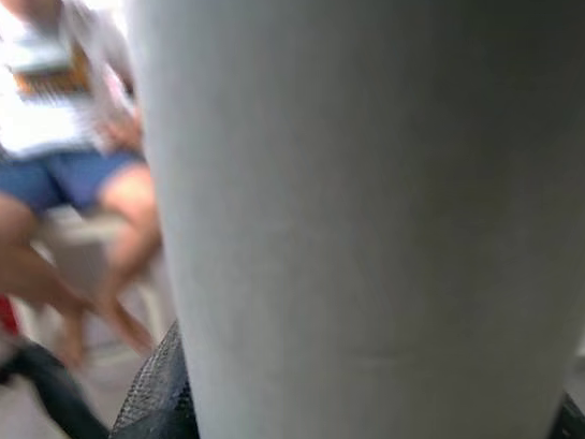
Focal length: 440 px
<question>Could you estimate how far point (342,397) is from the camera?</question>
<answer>6.0 cm.</answer>
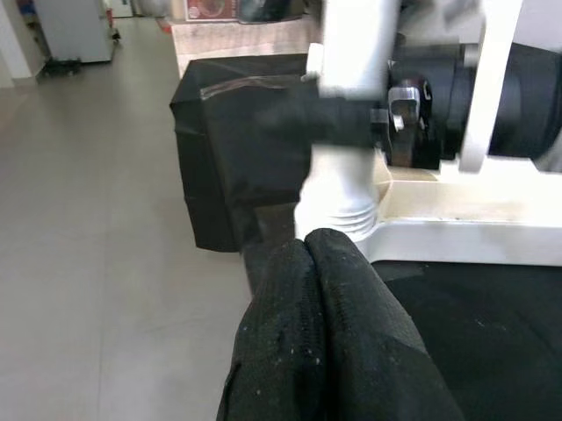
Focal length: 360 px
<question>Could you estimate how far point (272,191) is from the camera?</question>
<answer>34.1 cm.</answer>
